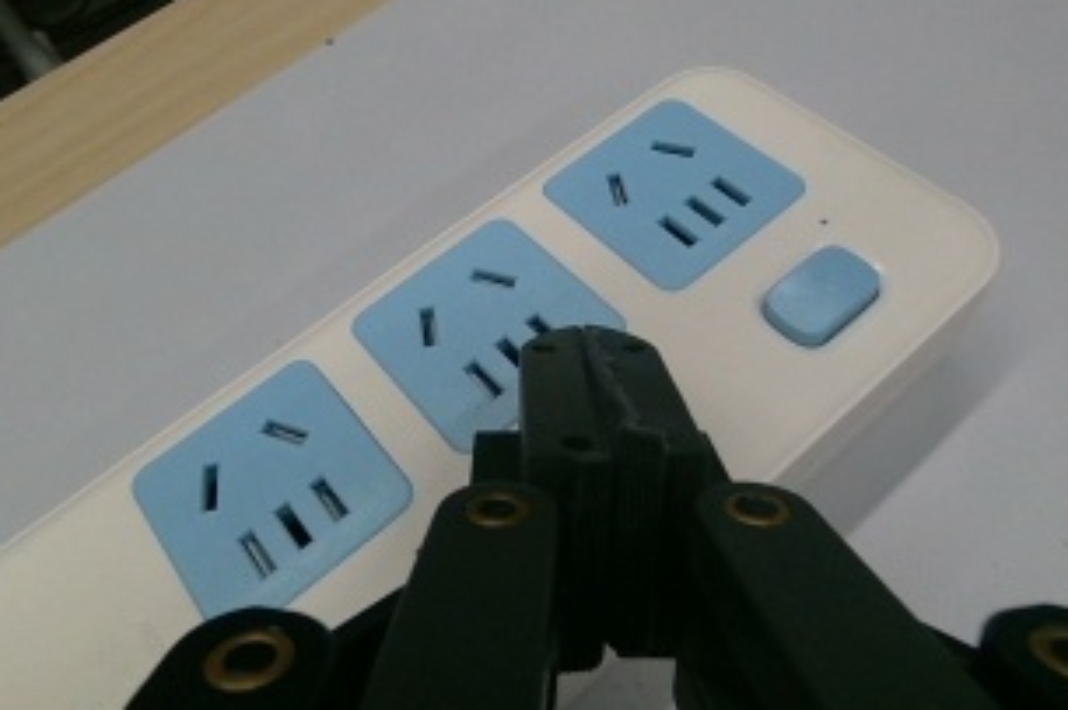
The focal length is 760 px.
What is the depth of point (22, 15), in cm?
132.5
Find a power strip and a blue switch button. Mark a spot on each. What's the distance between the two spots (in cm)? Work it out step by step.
Power strip: at (723, 232), depth: about 12.8 cm
Blue switch button: at (824, 292), depth: about 11.8 cm
Offset across the image: about 1.7 cm
Depth offset = 12.8 - 11.8 = 1.0 cm
Straight-line distance = sqrt(offset across the image^2 + depth offset^2) = sqrt(1.7^2 + 1.0^2) = 2.0 cm
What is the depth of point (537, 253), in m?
0.13
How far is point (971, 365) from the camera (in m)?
0.14
